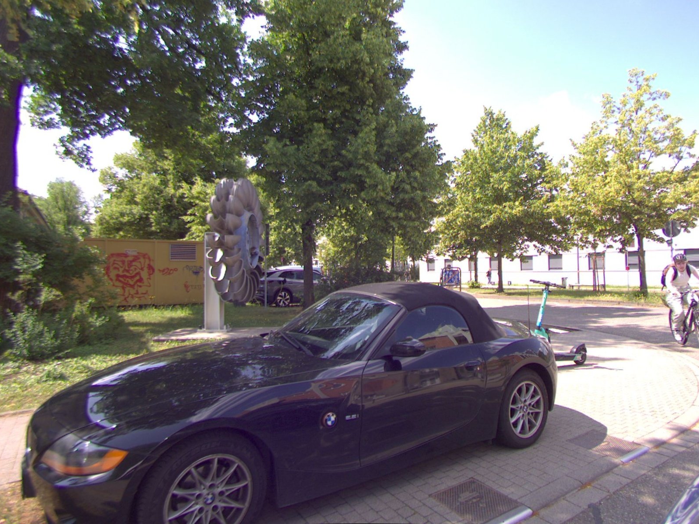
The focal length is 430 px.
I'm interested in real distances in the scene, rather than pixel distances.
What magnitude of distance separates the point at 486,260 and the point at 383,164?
39348 mm

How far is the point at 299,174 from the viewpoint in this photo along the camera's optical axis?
35.5 ft

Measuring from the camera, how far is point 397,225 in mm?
10491

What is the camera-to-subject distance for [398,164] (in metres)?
11.3

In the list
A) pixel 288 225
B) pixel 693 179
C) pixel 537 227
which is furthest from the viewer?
pixel 537 227

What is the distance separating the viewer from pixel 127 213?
90.3ft

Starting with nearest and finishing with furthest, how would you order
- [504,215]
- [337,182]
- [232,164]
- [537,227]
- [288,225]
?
1. [337,182]
2. [288,225]
3. [504,215]
4. [537,227]
5. [232,164]

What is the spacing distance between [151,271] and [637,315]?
1686cm

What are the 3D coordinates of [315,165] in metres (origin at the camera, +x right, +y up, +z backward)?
(-0.84, 2.30, -10.79)

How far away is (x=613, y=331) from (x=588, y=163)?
10.5m

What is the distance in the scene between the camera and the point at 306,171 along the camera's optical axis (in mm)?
10941

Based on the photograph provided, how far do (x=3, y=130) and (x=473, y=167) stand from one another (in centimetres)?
1800

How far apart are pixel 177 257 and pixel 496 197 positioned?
54.7 ft

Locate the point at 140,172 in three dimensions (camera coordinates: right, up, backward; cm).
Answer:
(-1361, 565, -2889)

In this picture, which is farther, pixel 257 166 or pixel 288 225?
pixel 257 166

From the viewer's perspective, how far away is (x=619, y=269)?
117 ft

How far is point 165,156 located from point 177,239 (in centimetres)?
1290

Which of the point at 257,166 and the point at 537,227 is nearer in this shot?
the point at 257,166

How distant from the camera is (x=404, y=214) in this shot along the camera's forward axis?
1069cm

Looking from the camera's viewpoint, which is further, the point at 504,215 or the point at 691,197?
the point at 504,215

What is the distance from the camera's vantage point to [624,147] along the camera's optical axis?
16091 mm

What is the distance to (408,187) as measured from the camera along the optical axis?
1046cm

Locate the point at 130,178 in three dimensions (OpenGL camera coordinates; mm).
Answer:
(-14230, 5207, -28821)
